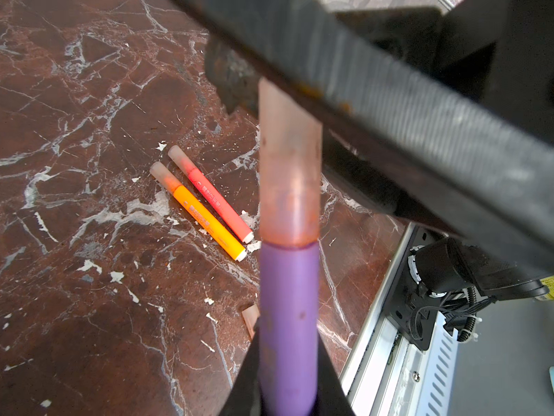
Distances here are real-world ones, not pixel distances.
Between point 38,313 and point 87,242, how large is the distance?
5.6 cm

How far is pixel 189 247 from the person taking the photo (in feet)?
0.807

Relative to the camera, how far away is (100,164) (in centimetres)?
25.0

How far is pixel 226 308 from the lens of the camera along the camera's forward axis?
0.764 ft

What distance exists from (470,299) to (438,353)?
87 millimetres

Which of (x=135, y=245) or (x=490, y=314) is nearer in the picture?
(x=135, y=245)

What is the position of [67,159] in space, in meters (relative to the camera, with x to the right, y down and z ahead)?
(-0.205, -0.044, 0.241)

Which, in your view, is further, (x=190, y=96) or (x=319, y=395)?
(x=190, y=96)

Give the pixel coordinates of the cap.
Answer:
[289, 172]

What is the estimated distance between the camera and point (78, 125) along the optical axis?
0.854 feet

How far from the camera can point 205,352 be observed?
21.1cm

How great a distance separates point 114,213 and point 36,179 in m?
0.068

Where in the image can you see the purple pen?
(289, 305)

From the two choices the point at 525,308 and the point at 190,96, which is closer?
the point at 190,96

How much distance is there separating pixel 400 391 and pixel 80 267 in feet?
1.113

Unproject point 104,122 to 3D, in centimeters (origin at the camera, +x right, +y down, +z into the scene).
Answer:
(-19.2, -8.9, 27.2)

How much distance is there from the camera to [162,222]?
248mm

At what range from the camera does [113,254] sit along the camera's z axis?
22.0 centimetres

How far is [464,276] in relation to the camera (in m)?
0.274
